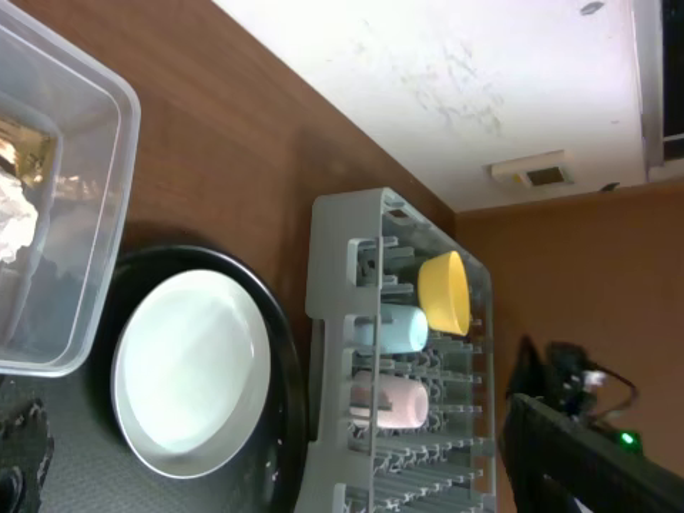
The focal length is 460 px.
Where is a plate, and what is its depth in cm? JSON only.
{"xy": [190, 358], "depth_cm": 44.5}
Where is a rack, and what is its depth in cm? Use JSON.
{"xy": [418, 470], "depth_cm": 68.2}
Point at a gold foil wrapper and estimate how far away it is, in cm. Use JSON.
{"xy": [23, 144], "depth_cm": 31.4}
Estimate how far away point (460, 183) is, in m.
0.945
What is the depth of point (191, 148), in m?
0.478
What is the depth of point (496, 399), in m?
0.940
